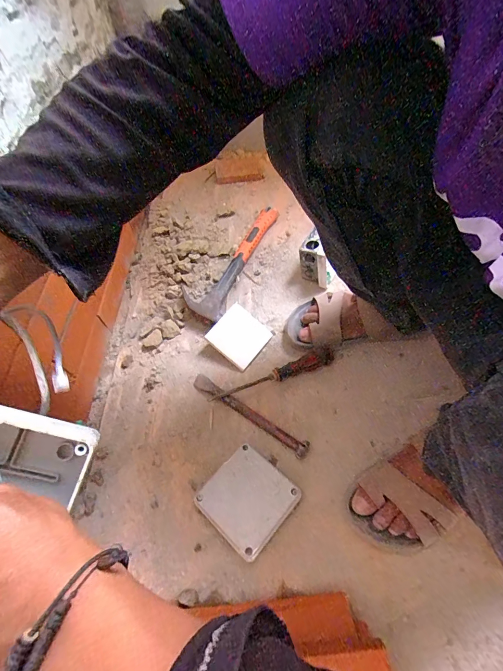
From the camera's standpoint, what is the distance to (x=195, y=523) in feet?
1.48

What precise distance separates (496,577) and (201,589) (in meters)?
0.36

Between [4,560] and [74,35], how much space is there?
2.343 feet

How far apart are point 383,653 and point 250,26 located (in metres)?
0.55

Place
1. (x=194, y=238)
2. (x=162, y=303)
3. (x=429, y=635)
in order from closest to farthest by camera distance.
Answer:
(x=429, y=635) → (x=162, y=303) → (x=194, y=238)

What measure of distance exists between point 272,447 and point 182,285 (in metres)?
0.34

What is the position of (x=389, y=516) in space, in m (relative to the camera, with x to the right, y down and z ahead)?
(0.175, 0.229, 0.419)

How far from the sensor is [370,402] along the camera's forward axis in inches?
20.84

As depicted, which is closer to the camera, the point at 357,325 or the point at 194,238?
the point at 357,325

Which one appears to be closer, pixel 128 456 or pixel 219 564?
pixel 219 564

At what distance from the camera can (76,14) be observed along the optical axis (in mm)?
535

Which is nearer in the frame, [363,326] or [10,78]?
[10,78]

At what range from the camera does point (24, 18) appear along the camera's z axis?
0.40 m

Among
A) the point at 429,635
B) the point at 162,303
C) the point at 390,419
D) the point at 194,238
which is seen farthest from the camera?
the point at 194,238

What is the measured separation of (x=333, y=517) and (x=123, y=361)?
1.321 ft

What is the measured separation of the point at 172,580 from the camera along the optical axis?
0.42 metres

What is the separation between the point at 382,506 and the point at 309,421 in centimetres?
14.7

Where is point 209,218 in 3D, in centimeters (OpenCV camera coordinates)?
(-9.3, -26.1, 74.2)

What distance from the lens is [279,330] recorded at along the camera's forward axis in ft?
1.95

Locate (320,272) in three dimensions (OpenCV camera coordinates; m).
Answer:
(0.125, -0.114, 0.598)

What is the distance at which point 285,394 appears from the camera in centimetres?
53.5

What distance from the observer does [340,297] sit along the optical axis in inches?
22.38

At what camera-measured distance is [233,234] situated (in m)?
0.73
